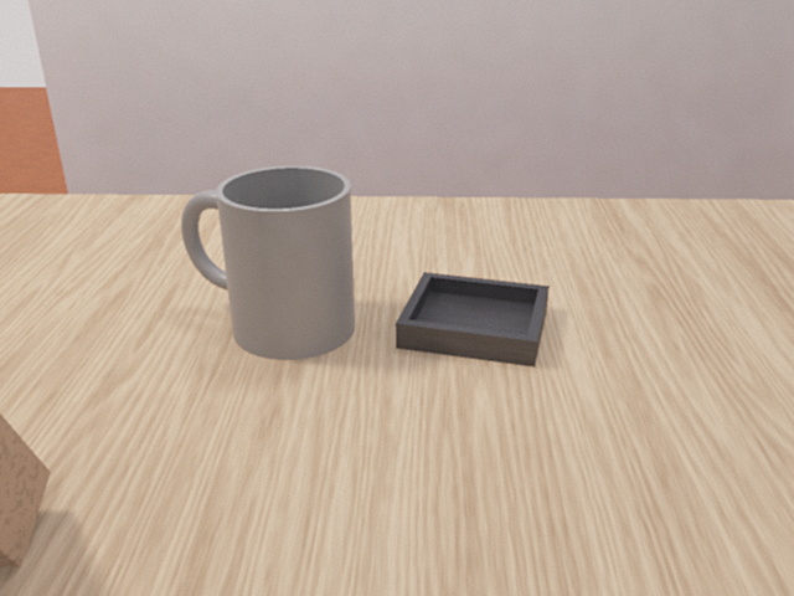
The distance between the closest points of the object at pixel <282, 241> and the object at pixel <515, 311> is 1.0 inches.
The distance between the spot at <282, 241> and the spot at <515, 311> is 5.7 inches.
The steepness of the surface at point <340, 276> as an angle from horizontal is 90 deg.
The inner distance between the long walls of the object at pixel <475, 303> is 2.1 inches.
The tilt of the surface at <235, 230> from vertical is 0 deg.
